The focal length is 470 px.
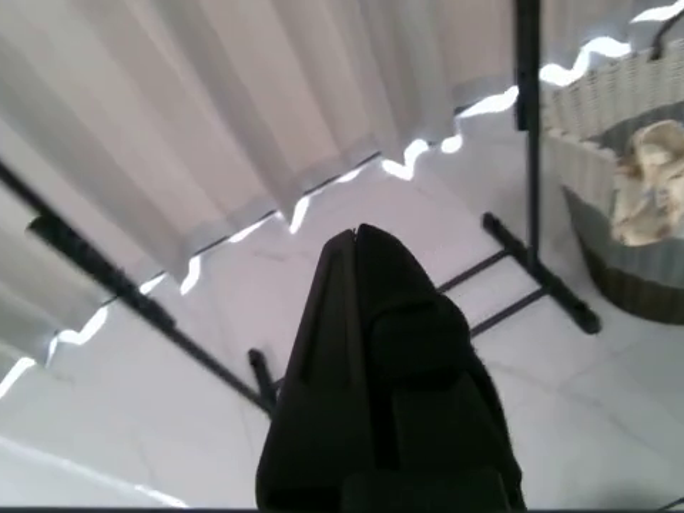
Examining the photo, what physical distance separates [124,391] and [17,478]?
1.187ft

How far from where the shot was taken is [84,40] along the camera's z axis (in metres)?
0.99

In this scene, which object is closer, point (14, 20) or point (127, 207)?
point (14, 20)

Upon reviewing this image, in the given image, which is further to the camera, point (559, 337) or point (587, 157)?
point (559, 337)

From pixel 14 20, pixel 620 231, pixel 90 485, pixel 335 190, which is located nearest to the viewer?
pixel 620 231

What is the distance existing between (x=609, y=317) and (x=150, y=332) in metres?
1.24

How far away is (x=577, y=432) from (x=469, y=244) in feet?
1.71

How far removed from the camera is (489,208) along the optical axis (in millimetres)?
1308

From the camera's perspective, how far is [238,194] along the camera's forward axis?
1.45 metres

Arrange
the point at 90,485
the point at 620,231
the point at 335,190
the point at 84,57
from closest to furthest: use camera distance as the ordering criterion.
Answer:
the point at 620,231, the point at 84,57, the point at 90,485, the point at 335,190

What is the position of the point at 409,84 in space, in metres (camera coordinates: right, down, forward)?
(0.198, -0.505, 1.368)

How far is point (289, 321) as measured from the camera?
1.27 metres

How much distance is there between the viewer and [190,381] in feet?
4.11

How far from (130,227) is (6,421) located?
0.74 metres

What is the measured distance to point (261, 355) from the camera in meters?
1.22

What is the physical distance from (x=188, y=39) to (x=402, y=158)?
0.73 m

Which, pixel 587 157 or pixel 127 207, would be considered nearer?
pixel 587 157

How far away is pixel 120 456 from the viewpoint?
1.17 m

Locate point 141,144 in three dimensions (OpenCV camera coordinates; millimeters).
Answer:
(-542, -303, 1223)

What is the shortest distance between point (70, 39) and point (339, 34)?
0.65m

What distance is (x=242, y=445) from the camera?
43.05 inches

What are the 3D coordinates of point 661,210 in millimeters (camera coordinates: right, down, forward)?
(447, -65, 664)

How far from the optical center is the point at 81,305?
148.1 cm
